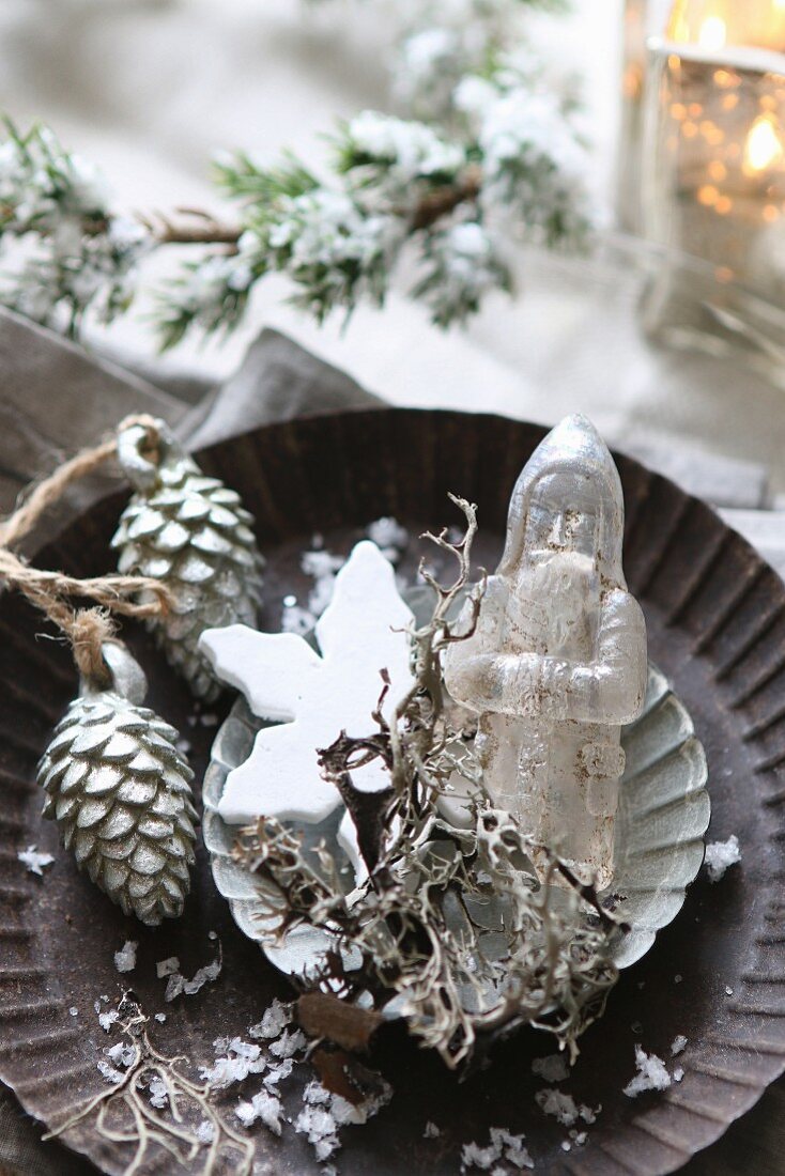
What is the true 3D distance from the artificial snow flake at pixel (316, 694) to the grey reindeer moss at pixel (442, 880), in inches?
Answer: 2.4
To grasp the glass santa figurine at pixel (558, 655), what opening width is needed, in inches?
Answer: 1.5
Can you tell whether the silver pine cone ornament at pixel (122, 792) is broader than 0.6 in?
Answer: Yes
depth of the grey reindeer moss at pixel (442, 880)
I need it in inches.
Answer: 13.6
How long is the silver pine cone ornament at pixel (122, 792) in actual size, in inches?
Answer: 2.2
